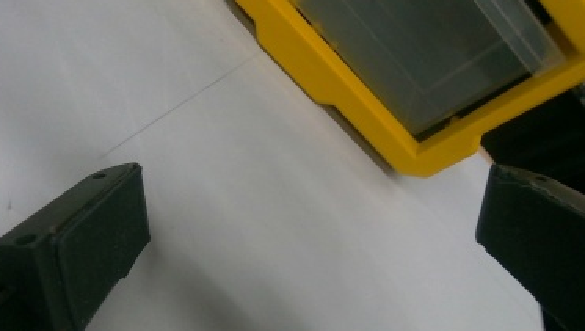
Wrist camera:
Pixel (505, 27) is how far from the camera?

about 0.152m

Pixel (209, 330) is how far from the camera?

about 0.108m

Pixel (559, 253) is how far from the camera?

about 0.072m

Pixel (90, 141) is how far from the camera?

about 0.112m

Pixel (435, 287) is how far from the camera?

about 0.194m

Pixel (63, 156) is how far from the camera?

about 0.105m

